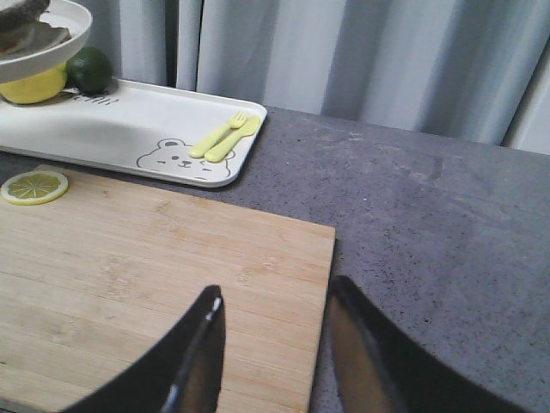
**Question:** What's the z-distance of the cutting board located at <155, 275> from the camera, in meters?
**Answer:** I'd estimate 0.343 m.

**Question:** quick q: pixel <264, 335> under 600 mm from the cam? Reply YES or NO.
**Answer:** YES

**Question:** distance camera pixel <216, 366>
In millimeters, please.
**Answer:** 93 mm or so.

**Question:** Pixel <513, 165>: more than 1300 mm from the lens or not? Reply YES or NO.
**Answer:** NO

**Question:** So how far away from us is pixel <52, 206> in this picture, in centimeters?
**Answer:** Pixel <52, 206> sits about 40.2 cm away.

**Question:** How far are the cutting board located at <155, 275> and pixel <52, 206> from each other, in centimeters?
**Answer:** I'd say 13.9 cm.

